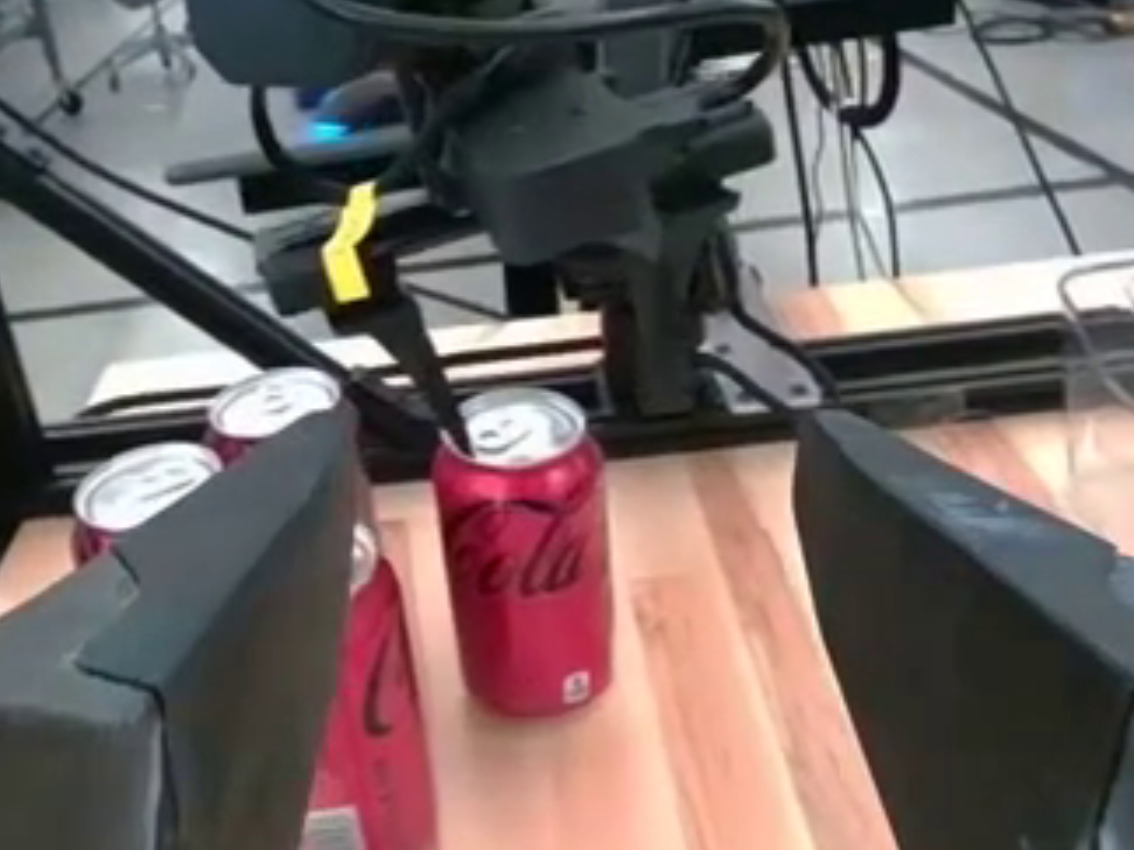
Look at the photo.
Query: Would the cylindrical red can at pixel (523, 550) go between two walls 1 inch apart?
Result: No.
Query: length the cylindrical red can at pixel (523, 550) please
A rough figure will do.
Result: Roughly 5 inches at its longest.
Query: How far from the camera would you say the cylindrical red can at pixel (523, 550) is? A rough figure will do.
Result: 16 inches.
